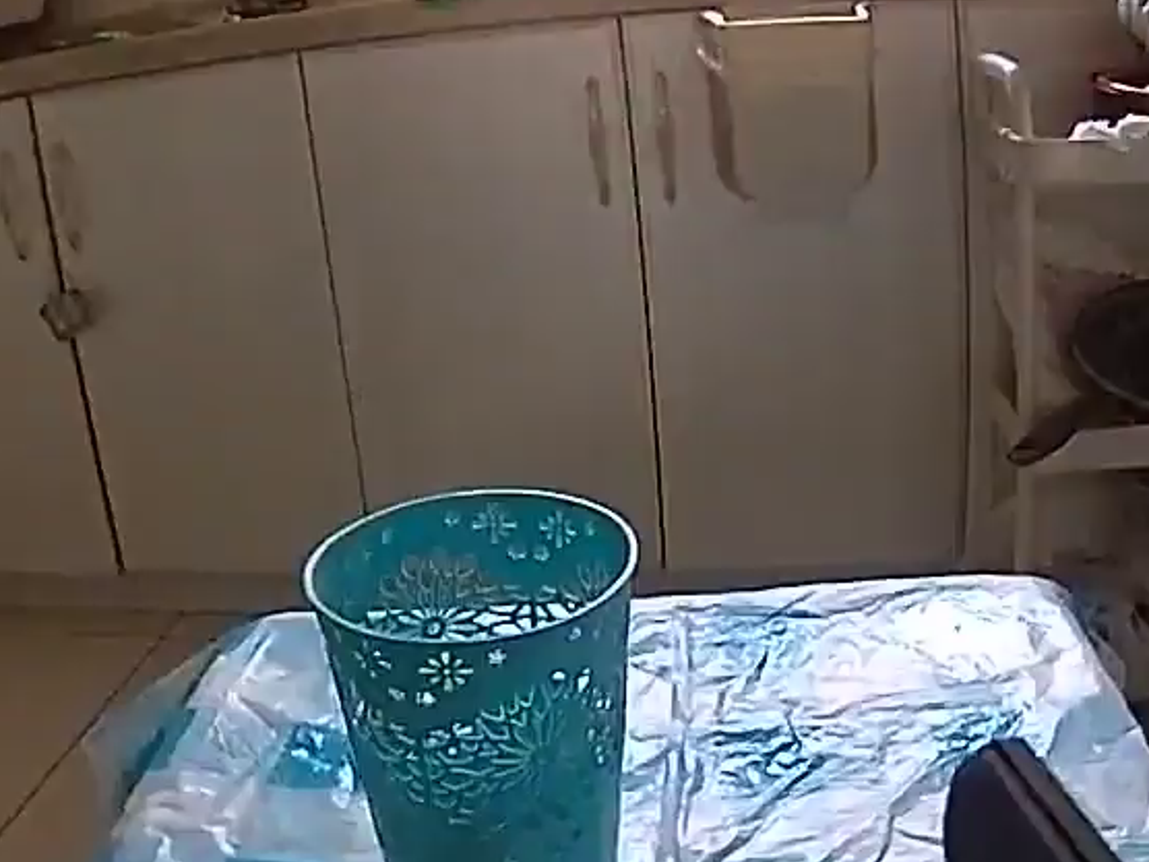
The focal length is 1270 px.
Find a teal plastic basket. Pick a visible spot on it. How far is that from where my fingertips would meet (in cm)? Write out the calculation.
Where the fingertips would meet: at (436, 757), depth ≈ 12.9 cm
Teal plastic basket: at (521, 679), depth ≈ 44.2 cm
Ahead = object depth − fingertip depth = 44.2 − 12.9 = 31.3 cm
Right of the fingertips ≈ 3.3 cm
Down from the fingertips ≈ 6.0 cm
Total distance = √(ahead² + right² + down²) = √(31.3² + 3.3² + 6.0²) = 32.0 cm
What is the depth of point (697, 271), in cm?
140.8
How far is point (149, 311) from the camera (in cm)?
158.3
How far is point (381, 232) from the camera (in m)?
1.482
